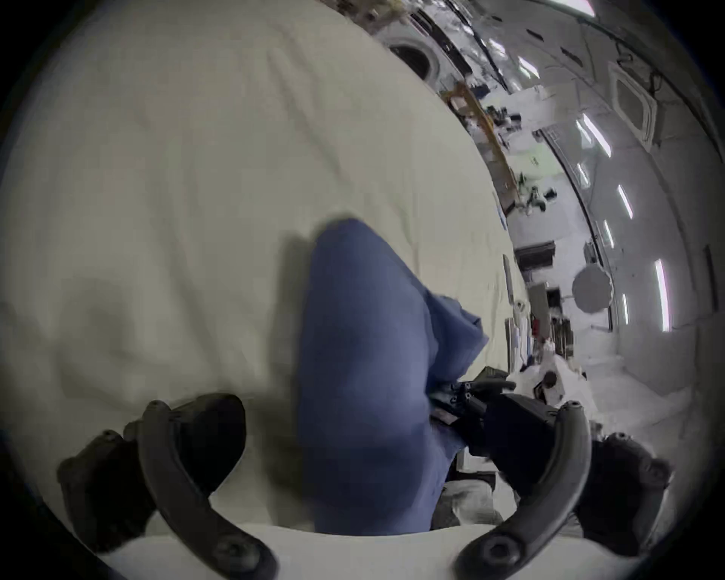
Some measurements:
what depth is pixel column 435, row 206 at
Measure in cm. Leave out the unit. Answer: 24.4
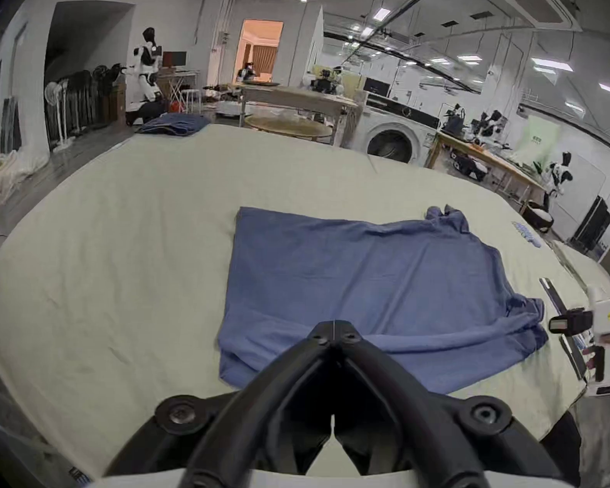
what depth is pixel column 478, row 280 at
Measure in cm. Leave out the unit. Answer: 41.2
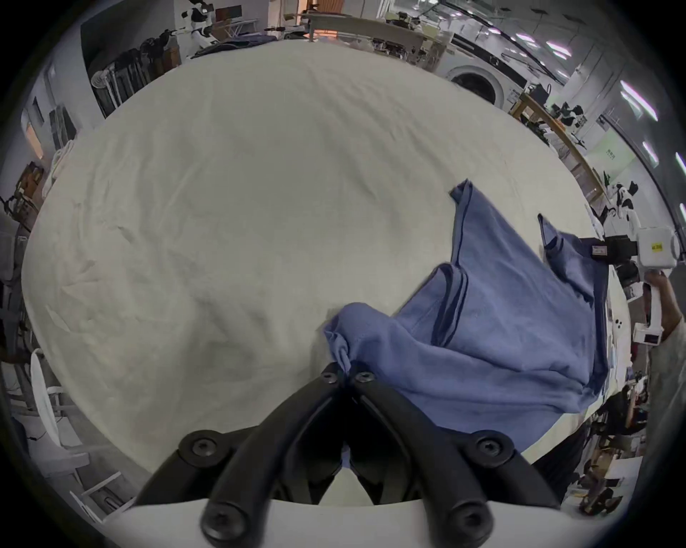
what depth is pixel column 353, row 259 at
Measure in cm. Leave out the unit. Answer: 14.5
